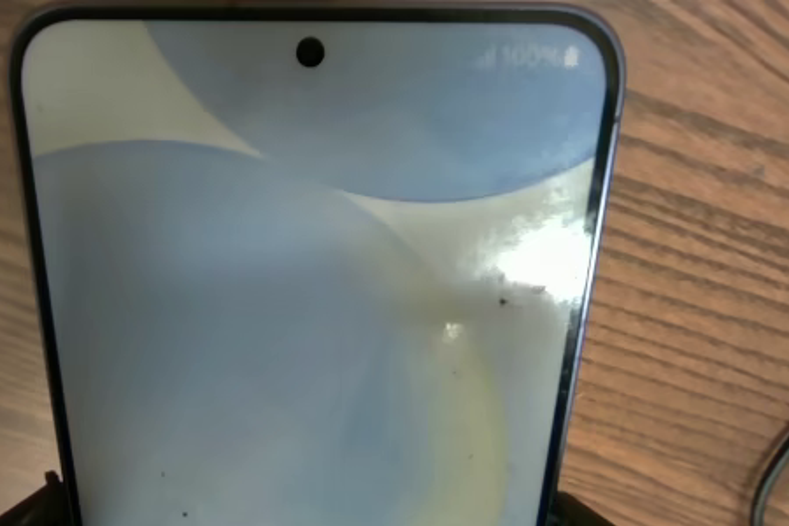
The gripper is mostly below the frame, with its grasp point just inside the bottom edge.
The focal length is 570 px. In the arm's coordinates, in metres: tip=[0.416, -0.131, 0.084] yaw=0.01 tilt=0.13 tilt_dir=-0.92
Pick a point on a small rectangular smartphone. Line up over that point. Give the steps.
Small rectangular smartphone: at (318, 172)
Where the gripper would land: (311, 518)
Offset right in the image ≈ 0.001 m
Offset up in the image ≈ 0.057 m
Image right, in the arm's axes = (cos(yaw), sin(yaw)) = (cos(0.01), sin(0.01)) = (1.000, 0.010)
Image up, in the arm's axes = (-sin(yaw), cos(yaw)) = (-0.010, 1.000)
Move = offset right × image right + offset up × image up = 0.001 × (1.000, 0.010) + 0.057 × (-0.010, 1.000) = (0.000, 0.057) m
Goal = tip + move = (0.416, -0.131) + (0.000, 0.057) = (0.416, -0.074) m
Length of the move = √(0.000² + 0.057²) = 0.057 m
Lined up already (within 0.02 m)? 0.057 ≥ 0.02, so no
